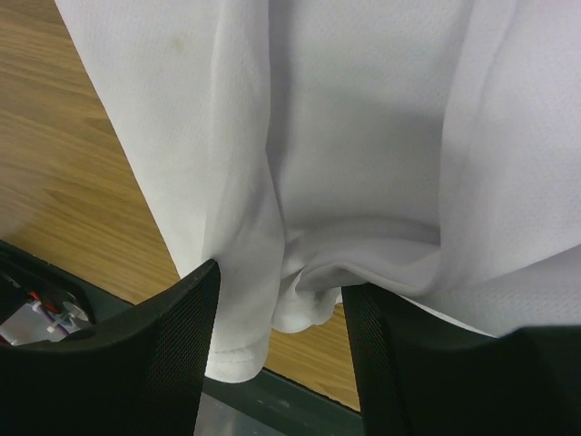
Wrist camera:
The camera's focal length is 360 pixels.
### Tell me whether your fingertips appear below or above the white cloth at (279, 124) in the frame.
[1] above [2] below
[2]

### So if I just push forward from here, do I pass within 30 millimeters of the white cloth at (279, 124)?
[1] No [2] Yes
[1]

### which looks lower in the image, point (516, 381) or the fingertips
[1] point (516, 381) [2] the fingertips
[1]

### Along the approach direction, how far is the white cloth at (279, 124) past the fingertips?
1.9 centimeters

